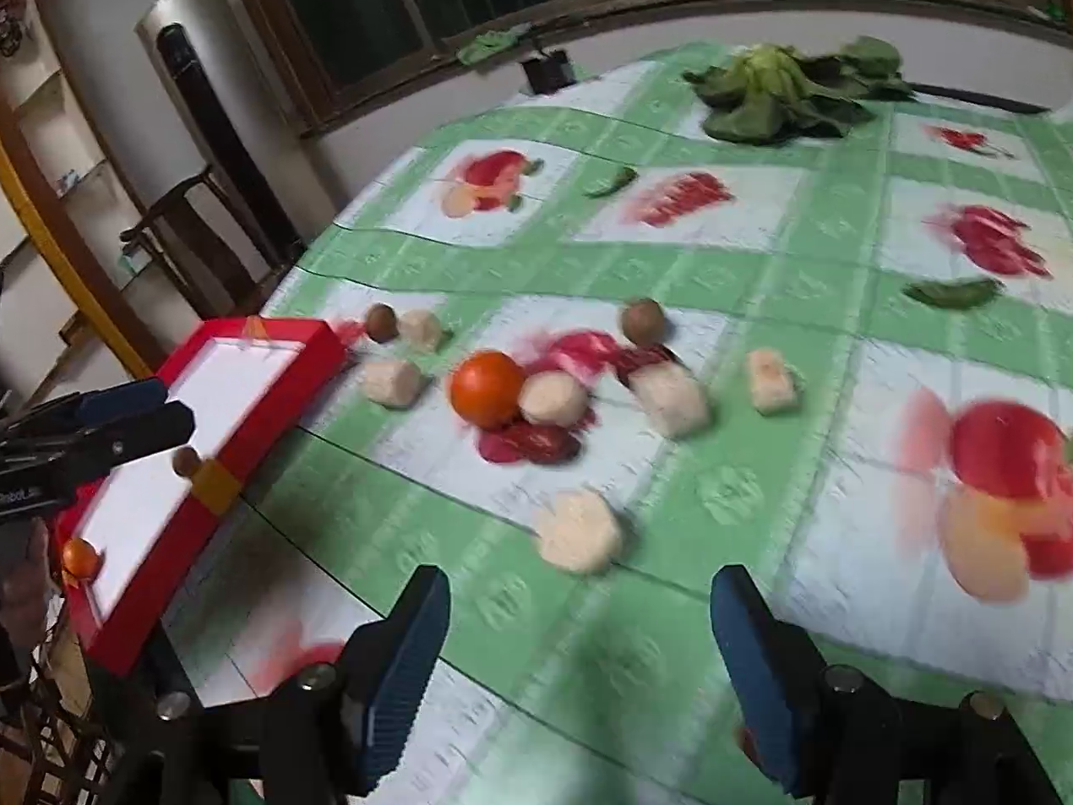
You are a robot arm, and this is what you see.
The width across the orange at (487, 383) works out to 3.0 centimetres.
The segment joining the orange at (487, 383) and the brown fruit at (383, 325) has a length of 14.2 centimetres.
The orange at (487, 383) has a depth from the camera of 21.3 centimetres.
